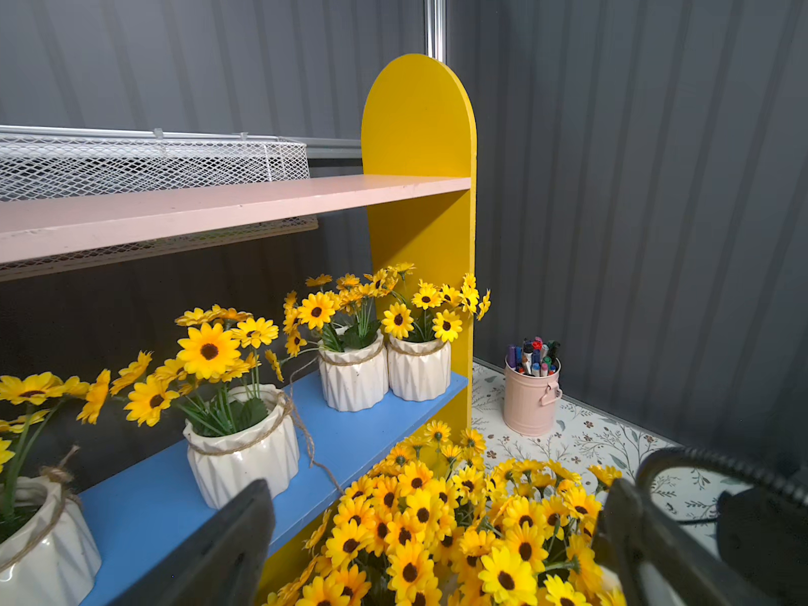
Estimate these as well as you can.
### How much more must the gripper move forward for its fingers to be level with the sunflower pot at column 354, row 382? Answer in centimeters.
~27.9 cm

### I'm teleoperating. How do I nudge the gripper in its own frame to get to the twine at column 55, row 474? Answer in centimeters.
28.4 cm left, 13.2 cm down, 10.8 cm forward

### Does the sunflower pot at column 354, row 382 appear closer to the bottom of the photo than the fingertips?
no

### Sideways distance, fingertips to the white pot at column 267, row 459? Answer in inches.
6.3 in left

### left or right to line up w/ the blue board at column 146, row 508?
left

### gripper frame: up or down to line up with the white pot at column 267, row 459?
down

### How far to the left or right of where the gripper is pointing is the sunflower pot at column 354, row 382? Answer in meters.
0.105 m left

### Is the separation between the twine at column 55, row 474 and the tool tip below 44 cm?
yes

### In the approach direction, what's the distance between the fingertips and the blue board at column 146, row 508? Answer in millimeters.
~145 mm

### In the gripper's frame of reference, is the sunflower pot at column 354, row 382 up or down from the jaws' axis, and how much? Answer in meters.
0.191 m down

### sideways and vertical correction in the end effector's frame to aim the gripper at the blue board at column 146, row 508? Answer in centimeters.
28.1 cm left, 22.5 cm down

